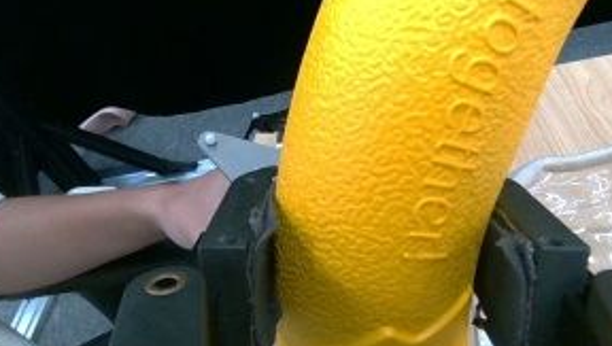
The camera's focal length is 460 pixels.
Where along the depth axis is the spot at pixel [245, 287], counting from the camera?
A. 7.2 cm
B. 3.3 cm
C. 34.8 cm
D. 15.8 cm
A. 7.2 cm

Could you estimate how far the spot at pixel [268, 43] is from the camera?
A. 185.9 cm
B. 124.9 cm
B. 124.9 cm

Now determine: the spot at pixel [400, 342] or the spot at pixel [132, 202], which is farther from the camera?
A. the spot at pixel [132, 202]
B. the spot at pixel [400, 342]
A. the spot at pixel [132, 202]

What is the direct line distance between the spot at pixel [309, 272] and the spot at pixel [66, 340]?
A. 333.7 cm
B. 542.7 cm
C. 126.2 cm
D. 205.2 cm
C. 126.2 cm

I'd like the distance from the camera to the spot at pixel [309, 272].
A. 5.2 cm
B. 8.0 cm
B. 8.0 cm

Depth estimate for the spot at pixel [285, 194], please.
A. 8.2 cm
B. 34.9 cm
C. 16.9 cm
A. 8.2 cm

